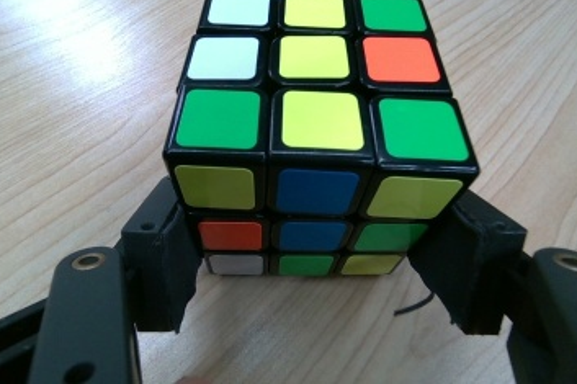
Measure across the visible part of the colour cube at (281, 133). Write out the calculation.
Real size ≈ 5.3 cm
Opposite edges: (169, 131), (468, 138)
Size in the image = √((468 - 169)² + (138 - 131)²) = 299 px
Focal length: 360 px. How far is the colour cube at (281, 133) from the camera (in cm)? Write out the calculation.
Distance = focal length × real size / size in the image = 360 × 5.3 / 299 = 6.4 cm
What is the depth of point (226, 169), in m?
0.062
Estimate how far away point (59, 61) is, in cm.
16.0
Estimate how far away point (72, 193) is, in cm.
12.6
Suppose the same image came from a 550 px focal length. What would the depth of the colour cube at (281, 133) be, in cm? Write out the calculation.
Distance = focal length × real size / size in the image = 550 × 5.3 / 299 = 9.7 cm
